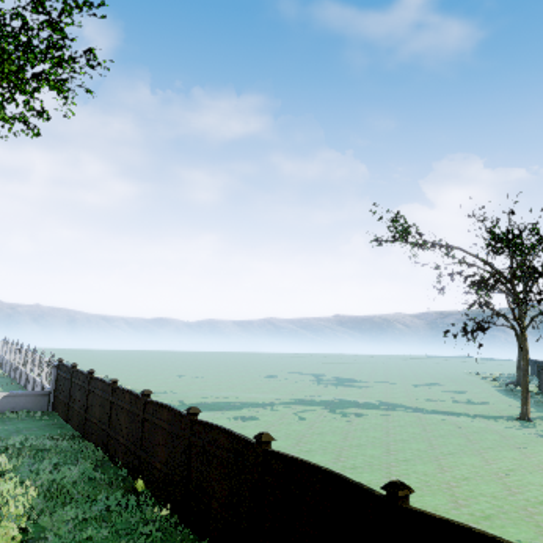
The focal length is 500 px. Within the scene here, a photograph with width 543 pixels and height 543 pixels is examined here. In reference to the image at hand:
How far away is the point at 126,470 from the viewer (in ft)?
51.3

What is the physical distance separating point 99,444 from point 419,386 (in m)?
37.1

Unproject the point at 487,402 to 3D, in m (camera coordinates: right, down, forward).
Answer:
(16.51, 9.89, 38.41)

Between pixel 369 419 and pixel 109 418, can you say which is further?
pixel 369 419

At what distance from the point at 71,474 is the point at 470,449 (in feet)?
50.0

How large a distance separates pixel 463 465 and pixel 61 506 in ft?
43.8

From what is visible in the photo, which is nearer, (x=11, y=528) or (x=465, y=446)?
(x=11, y=528)

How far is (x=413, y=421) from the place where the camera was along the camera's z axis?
27.5 meters

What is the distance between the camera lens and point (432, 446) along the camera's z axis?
838 inches

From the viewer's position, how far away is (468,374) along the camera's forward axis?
222 feet

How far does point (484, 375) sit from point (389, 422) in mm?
43632

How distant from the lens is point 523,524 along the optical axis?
12.7 metres

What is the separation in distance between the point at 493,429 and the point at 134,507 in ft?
66.4

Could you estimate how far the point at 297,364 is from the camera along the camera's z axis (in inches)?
2884

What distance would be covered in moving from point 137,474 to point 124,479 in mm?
766

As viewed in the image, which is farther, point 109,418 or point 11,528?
point 109,418

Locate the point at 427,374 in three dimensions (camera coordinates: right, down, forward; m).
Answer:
(20.36, 13.17, 65.34)

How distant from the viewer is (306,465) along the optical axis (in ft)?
27.0

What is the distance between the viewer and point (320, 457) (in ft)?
61.2

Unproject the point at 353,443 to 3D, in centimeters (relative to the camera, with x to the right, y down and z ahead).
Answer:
(348, 710, 2127)

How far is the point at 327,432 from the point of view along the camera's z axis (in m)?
23.3

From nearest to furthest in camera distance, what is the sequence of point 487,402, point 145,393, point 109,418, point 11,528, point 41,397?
point 11,528
point 145,393
point 109,418
point 41,397
point 487,402

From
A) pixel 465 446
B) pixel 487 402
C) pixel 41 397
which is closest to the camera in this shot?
pixel 465 446
